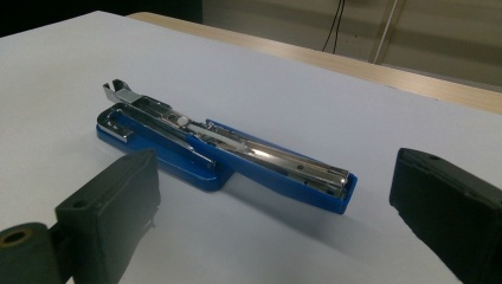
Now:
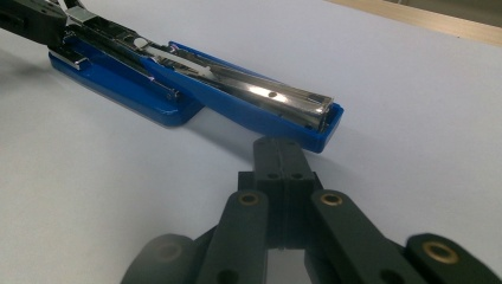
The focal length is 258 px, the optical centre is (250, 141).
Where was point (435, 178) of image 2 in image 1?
hidden
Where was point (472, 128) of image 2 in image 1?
hidden
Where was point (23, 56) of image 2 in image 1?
[71, 128]
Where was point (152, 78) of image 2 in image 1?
[190, 149]
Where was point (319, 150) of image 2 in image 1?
[341, 212]
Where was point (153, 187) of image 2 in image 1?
[202, 247]
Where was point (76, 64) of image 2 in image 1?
[124, 138]
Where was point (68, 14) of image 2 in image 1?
[117, 96]
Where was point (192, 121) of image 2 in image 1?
[227, 185]
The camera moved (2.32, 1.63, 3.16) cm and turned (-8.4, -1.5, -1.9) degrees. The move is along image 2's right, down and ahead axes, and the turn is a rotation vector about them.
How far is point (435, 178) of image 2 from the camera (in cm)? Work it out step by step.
In image 1: hidden, so can't triangulate
Depth ≈ 13.5 cm
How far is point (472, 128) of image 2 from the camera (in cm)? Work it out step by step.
In image 1: hidden, so can't triangulate
Depth ≈ 15.8 cm
